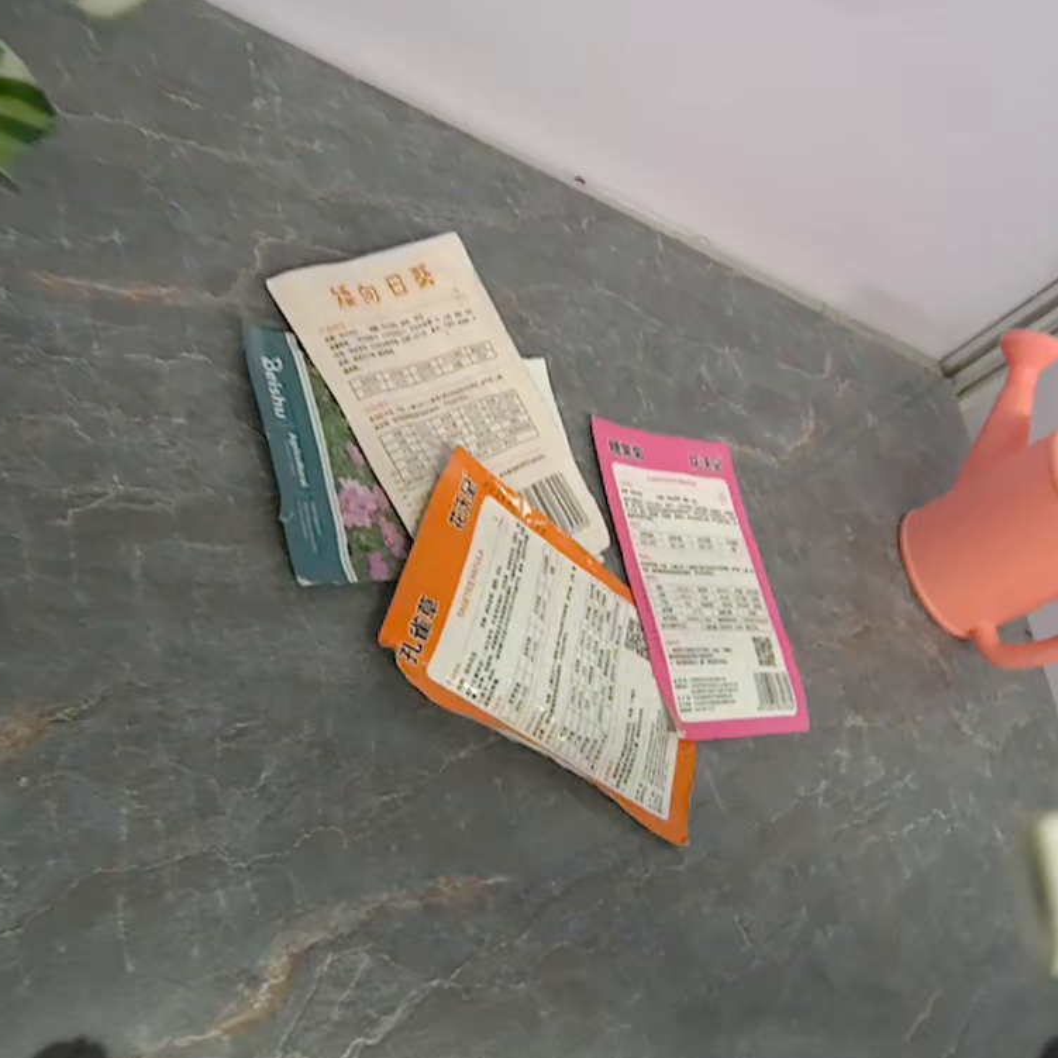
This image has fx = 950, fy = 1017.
Q1. Say which is more distant from the camera: the orange packet at pixel column 517, row 633 or the pink packet at pixel column 714, row 627.
A1. The pink packet

Q2. Using depth, how far is the orange packet at pixel column 517, row 633 from the pink packet at pixel column 714, row 627? Roughly is fine. Say it as you would aloud.
A2. Fourteen centimetres

Q3. What's the end-to-end length of the pink packet at pixel column 714, row 627? Roughly is fine. Say it as you would aloud.
A3. Seventeen centimetres

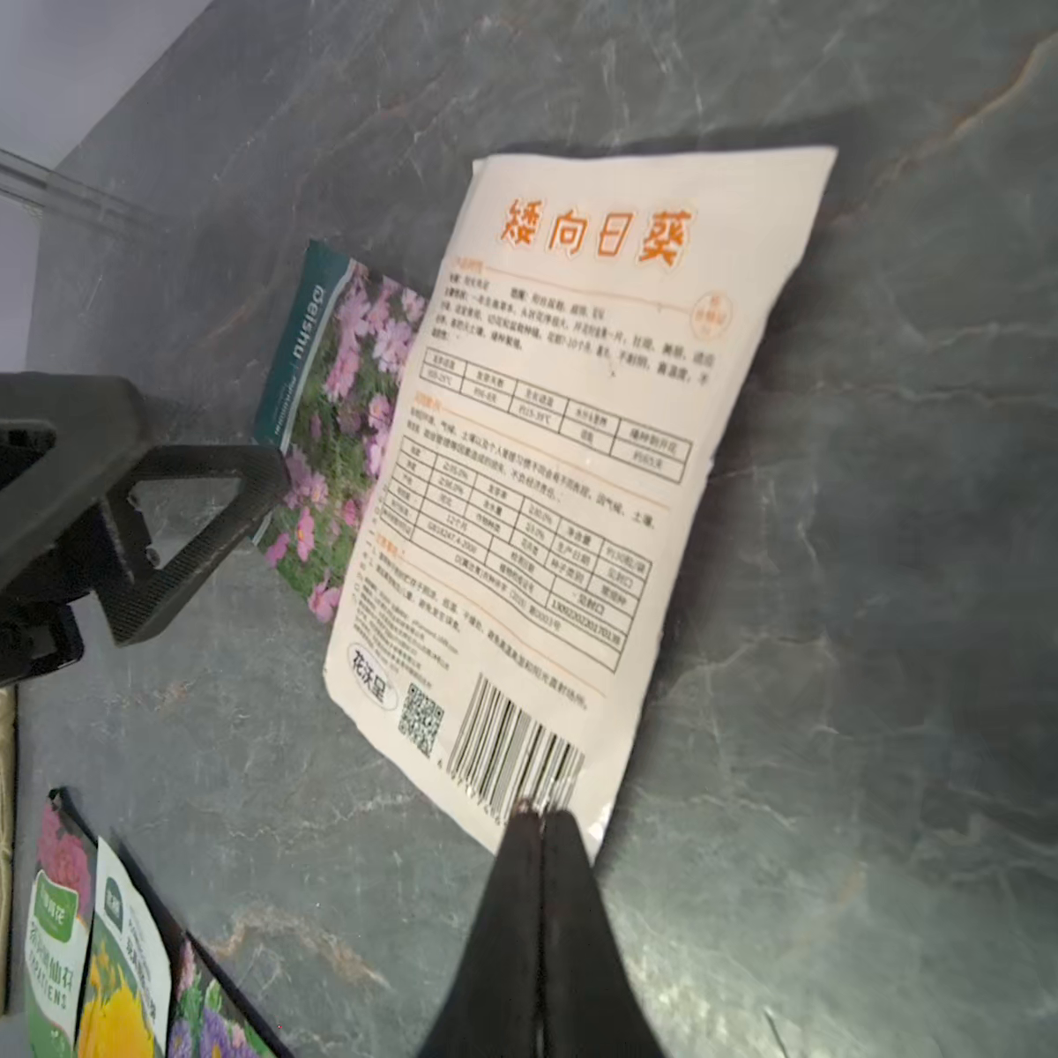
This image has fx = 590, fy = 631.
Q4. What's the end-to-end length of the packet at pixel column 614, row 270? Roughly is fine. Say it as you would aloud.
A4. Seventeen centimetres

